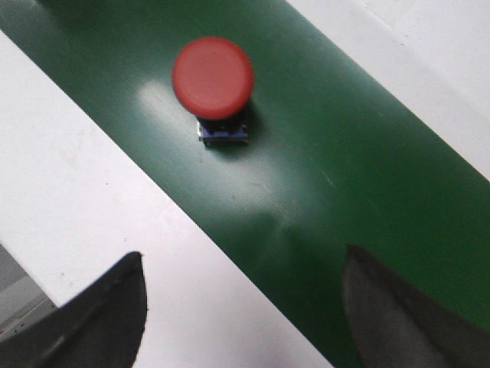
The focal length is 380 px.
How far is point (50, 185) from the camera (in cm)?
30.9
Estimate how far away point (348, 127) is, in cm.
24.3
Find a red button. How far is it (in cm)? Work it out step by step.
Position in the image: (211, 73)
Edge pixels: (212, 36), (212, 119)
Size in pixels = 119 - 36 = 83 px
Physical size ≈ 3.9 cm
Depth = focal length · physical size / size in pixels = 380 · 3.9 / 83 = 17.9 cm
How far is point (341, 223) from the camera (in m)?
0.236
